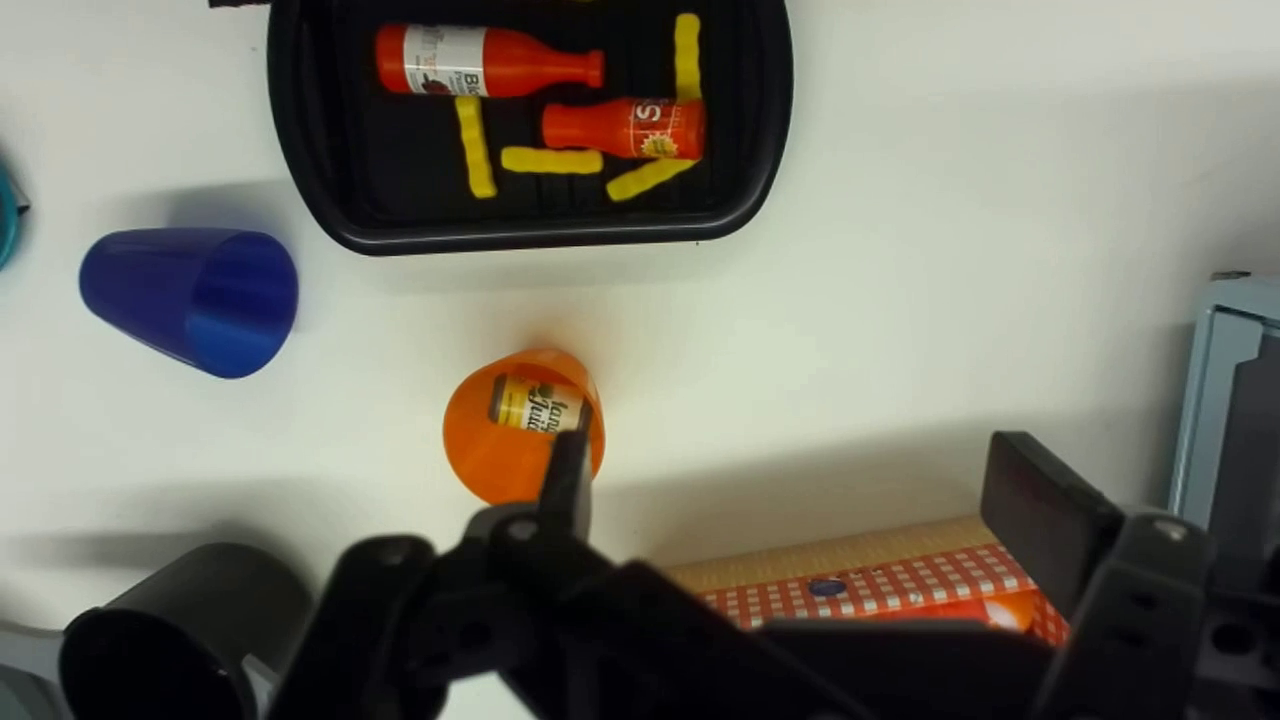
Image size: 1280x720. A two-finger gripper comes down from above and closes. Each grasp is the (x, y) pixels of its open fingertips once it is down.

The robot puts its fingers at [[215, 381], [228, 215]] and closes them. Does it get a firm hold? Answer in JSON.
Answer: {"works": true}

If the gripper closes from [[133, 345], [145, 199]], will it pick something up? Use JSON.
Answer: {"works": true}

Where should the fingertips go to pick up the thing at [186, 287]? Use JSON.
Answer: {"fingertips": [[136, 206], [158, 359]]}

